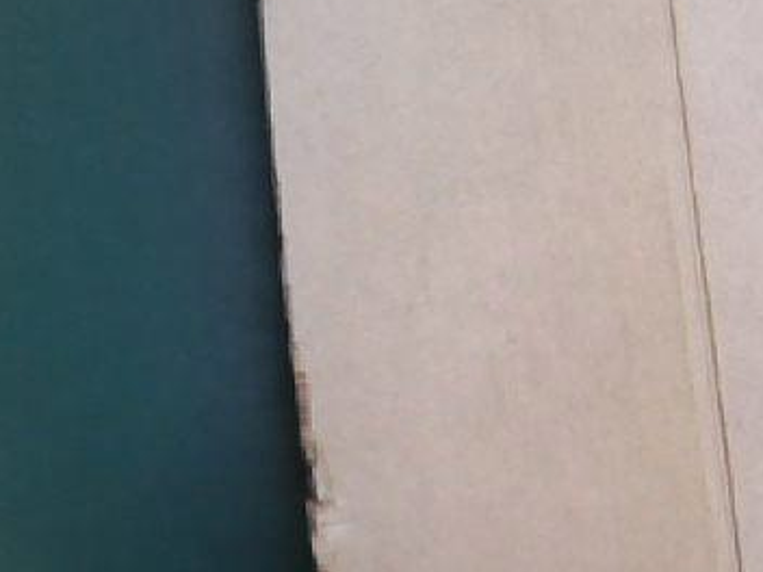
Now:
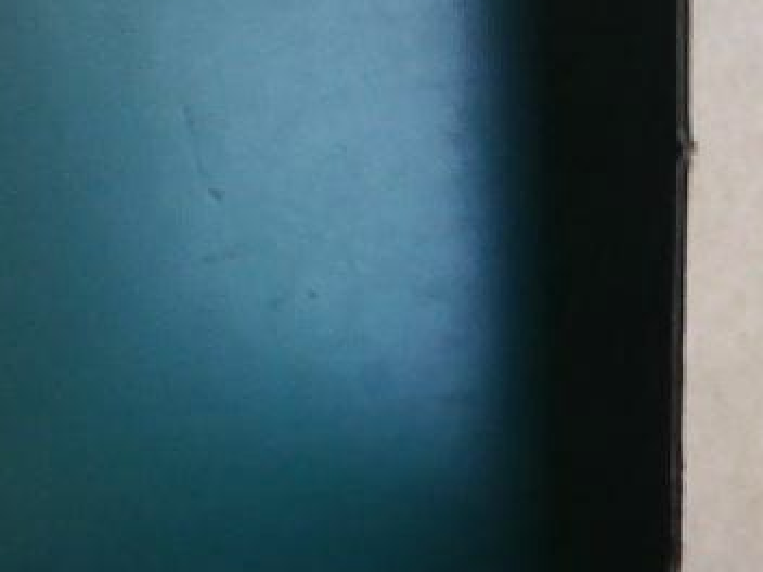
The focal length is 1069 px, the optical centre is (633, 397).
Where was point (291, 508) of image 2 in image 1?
[75, 299]
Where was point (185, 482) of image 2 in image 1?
[4, 276]
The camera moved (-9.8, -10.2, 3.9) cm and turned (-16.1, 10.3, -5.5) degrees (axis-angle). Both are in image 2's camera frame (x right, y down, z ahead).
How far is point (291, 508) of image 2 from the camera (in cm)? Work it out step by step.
Match in image 1: (75, 299)
Lens distortion: small
Corrected for the turn = (75, 299) rotated by (16.1, -10.3, 5.5) degrees = (-230, -133)
Shift in y = -133 - 508 = -641 px
Pixels from centre = -133 - 397 = -530 px
Depth = (focal length * move down - pixels from centre * move ahead) / shift = (1069 * (-10.2) - (-530) * 3.9) / (-641) = (-10903.8 - (-2067)) / (-641) = -8836.8 / (-641) = 13.8 cm
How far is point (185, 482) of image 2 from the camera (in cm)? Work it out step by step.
Match in image 1: (4, 276)
Lens distortion: too large to triangulate
Depth by eye ≈ 13.3 cm
